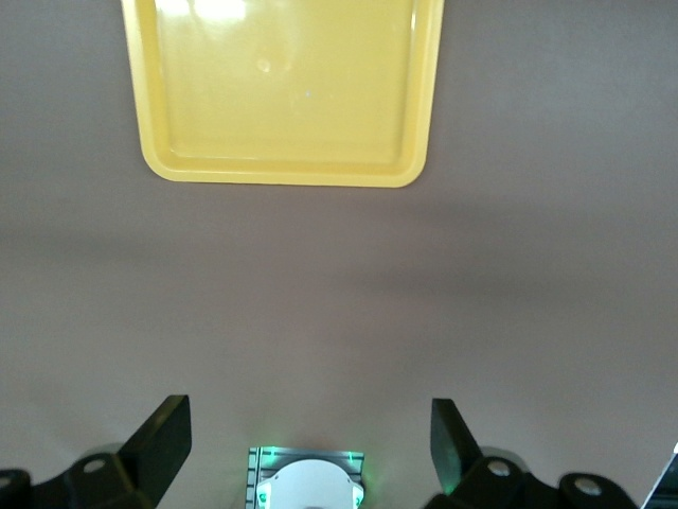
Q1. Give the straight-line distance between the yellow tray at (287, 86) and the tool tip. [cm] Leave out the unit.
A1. 41.2

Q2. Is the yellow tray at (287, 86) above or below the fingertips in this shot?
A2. above

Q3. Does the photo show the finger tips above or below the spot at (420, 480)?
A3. above

